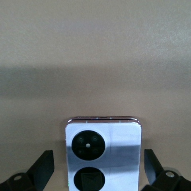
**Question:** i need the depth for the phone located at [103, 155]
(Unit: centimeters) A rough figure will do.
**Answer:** roughly 15 centimeters

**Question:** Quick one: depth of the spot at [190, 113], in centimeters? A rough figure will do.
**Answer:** roughly 15 centimeters

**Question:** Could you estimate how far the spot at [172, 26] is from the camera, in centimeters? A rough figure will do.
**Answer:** roughly 14 centimeters

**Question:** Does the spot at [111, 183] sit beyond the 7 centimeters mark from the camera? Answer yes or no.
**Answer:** yes

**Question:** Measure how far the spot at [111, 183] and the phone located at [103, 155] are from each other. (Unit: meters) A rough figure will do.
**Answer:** roughly 0.03 meters

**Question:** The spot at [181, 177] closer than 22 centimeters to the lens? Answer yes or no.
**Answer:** yes

